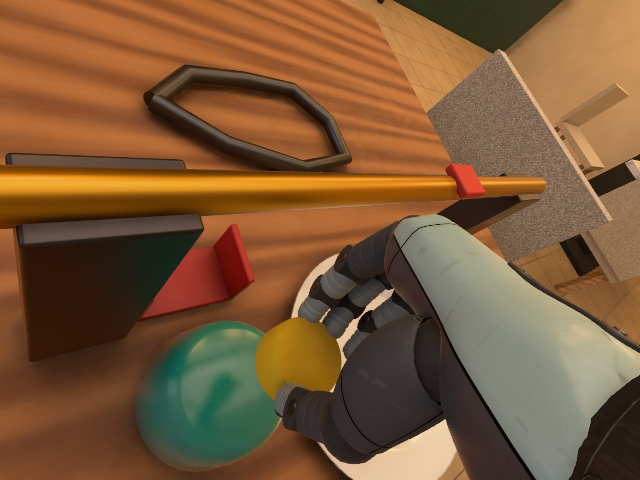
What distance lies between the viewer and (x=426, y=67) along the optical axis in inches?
125.53

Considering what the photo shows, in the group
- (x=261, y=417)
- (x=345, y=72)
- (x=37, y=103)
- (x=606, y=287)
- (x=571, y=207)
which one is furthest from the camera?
(x=606, y=287)

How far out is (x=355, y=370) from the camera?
10.4 cm

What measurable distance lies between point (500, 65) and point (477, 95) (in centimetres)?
8.1

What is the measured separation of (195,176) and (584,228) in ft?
2.953

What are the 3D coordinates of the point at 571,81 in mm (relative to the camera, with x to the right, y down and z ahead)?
(3265, -2058, 4665)

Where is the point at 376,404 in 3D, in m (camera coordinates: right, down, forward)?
(0.015, 0.045, 0.098)

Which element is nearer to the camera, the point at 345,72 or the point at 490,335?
the point at 490,335

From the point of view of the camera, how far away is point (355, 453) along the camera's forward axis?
113 mm

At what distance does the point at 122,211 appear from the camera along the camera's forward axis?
129 mm

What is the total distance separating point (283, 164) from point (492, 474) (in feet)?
1.349

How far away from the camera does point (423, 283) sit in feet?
0.348

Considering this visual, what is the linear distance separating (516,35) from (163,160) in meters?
5.918

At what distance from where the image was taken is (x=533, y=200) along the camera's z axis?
0.395m

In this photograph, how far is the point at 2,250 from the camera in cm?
26.3

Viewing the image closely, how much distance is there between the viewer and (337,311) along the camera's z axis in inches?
7.95

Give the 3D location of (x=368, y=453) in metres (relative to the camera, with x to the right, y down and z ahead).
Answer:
(0.015, 0.066, 0.110)

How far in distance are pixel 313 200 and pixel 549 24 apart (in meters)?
6.207

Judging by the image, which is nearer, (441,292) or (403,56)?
(441,292)

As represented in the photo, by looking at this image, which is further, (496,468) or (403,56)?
(403,56)

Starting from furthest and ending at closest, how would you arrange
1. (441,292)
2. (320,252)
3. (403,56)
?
1. (403,56)
2. (320,252)
3. (441,292)

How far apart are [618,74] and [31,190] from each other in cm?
591.8

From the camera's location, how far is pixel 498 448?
0.217ft
